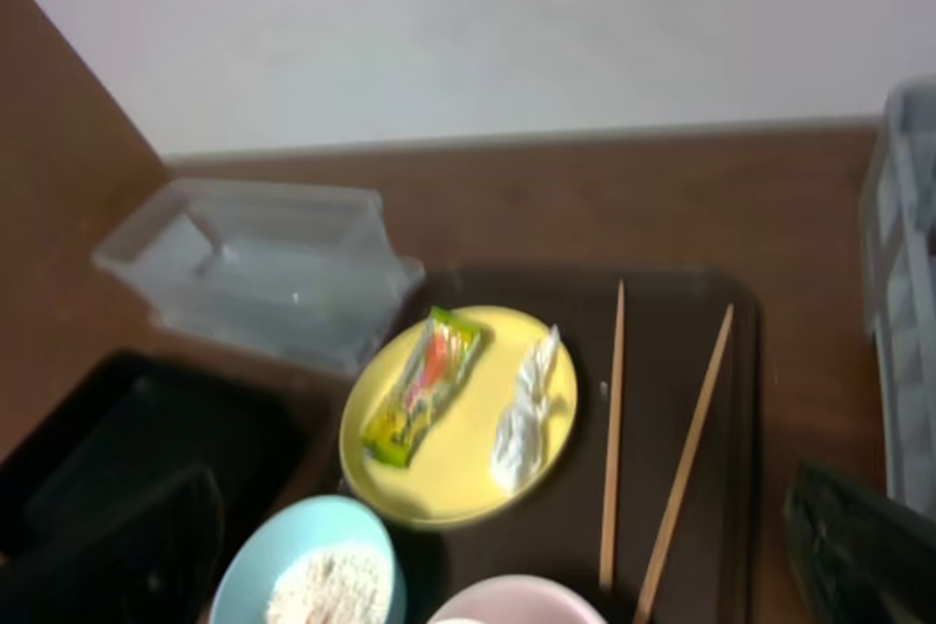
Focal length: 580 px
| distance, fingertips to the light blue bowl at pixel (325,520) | 32.0 centimetres |
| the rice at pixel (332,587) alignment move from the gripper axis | 10.2 centimetres to the left, 24.6 centimetres down |
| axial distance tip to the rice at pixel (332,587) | 18.4 centimetres |
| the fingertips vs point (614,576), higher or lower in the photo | higher |
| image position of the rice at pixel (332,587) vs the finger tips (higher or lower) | lower |
